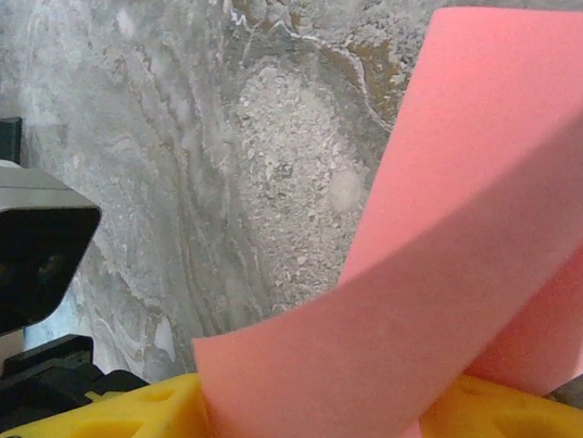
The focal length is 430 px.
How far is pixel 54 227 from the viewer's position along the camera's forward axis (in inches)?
4.63

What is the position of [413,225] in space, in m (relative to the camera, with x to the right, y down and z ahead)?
(0.028, 0.002, 0.097)

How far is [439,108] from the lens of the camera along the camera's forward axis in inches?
3.70

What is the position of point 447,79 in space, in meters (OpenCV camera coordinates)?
(0.035, -0.031, 0.093)

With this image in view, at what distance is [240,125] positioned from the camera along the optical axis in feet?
0.52

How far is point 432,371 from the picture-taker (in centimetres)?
7.7

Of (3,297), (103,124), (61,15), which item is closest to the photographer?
(3,297)

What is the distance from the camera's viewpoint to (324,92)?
128 mm

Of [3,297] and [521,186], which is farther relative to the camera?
[3,297]

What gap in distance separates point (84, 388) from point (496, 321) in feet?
0.41

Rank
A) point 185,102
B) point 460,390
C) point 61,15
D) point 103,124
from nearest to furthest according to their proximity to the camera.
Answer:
1. point 460,390
2. point 185,102
3. point 103,124
4. point 61,15

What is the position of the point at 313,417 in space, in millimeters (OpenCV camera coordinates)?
(4, 37, 78)

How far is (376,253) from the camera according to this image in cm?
10.7

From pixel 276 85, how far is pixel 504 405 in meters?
0.12

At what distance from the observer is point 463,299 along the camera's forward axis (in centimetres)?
7.9

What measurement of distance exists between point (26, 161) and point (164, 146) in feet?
1.06

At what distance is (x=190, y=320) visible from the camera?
0.600 ft

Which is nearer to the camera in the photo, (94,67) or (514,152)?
(514,152)

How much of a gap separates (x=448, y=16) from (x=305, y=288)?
0.270 feet

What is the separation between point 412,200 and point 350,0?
0.207ft

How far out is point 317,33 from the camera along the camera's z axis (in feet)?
0.43

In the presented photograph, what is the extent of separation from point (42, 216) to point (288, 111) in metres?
0.08

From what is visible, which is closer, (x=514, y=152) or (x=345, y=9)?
(x=514, y=152)
